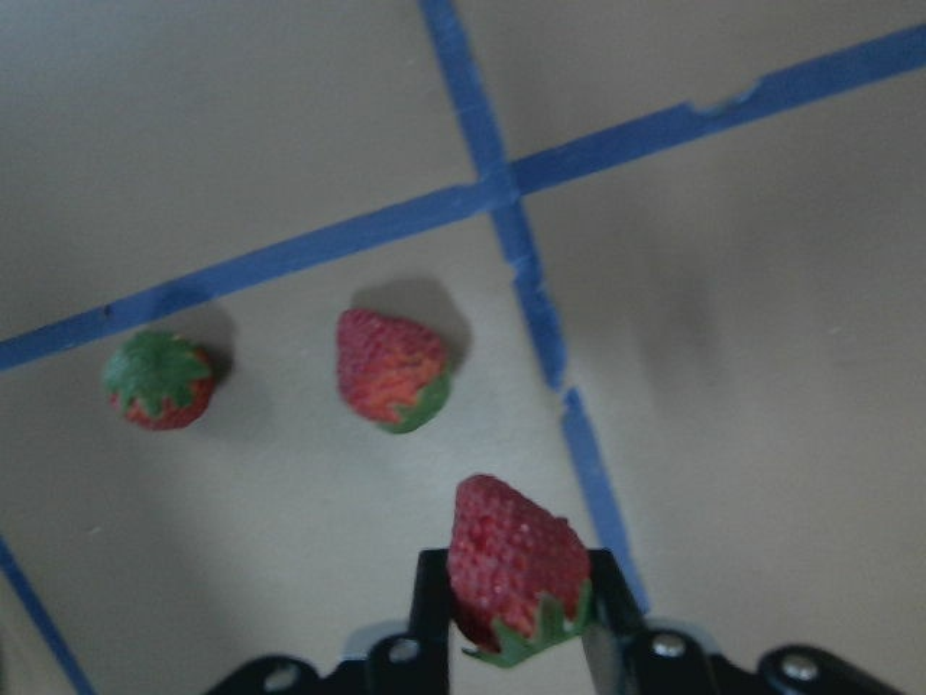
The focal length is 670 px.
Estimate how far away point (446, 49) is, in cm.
17.7
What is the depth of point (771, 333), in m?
0.185
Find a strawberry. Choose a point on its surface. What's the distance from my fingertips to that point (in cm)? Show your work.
Where the fingertips would meet: pixel (515, 591), depth ≈ 16.0 cm
Strawberry: pixel (518, 568), depth ≈ 12.6 cm
Ahead = object depth - fingertip depth = 12.6 - 16.0 = -3.4 cm
Right of the fingertips ≈ -0.2 cm
Down from the fingertips ≈ -1.7 cm
Distance = sqrt(ahead^2 + right^2 + down^2) = sqrt((-3.4)^2 + (-0.2)^2 + (-1.7)^2) = 3.8 cm
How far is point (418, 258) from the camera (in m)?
0.197
